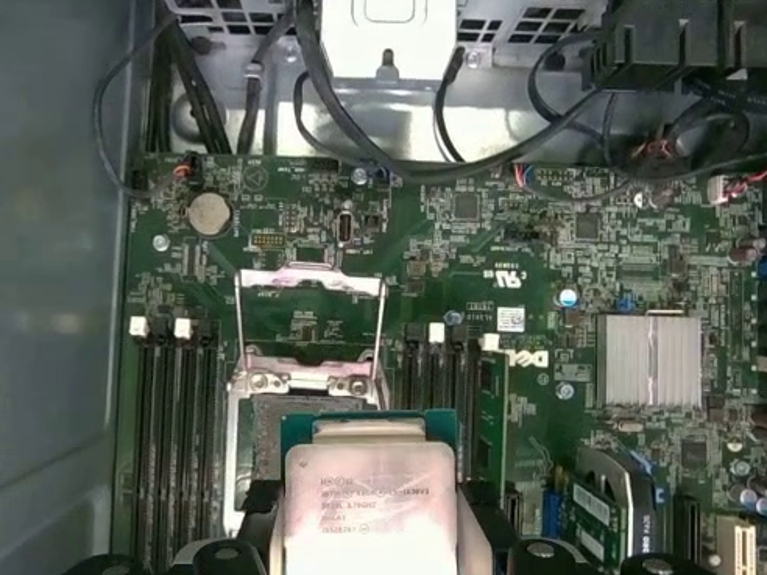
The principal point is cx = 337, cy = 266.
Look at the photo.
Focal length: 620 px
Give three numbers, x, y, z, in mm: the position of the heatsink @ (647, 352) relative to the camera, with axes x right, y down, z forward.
(141, 39, 280)
